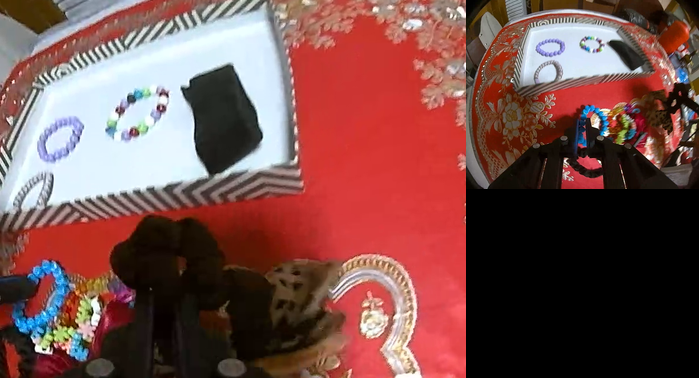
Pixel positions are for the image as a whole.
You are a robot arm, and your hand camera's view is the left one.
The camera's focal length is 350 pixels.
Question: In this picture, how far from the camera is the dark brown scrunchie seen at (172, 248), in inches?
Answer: 6 in

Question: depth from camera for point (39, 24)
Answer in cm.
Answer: 105 cm

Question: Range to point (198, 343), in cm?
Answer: 9 cm

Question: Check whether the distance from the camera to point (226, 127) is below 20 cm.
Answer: no

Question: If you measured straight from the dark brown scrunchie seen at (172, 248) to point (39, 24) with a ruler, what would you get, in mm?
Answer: 1293 mm

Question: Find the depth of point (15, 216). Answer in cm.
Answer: 28 cm

